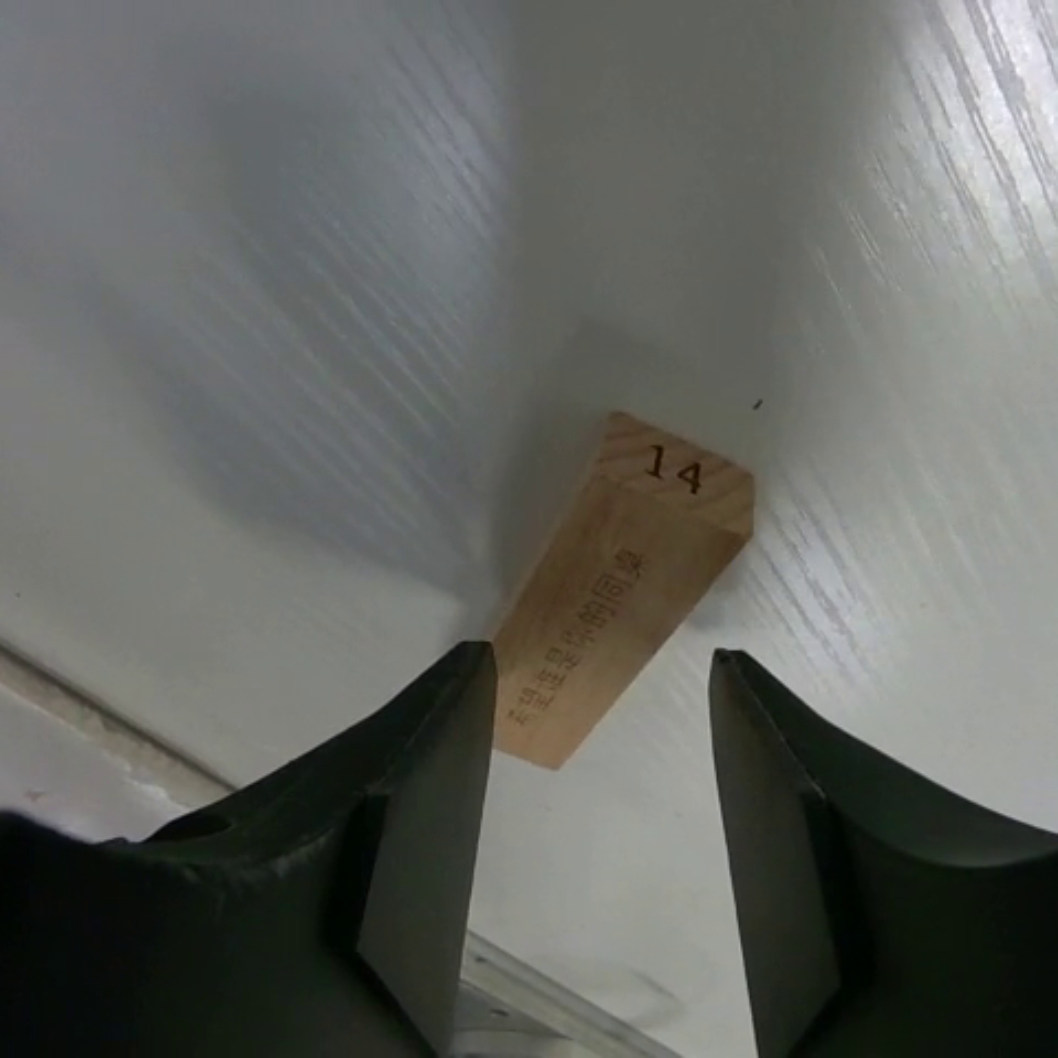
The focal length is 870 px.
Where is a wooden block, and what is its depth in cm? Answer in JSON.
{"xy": [655, 523], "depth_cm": 12.1}
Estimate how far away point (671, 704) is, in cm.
17.6
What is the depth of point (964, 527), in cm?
13.5
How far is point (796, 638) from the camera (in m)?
0.157
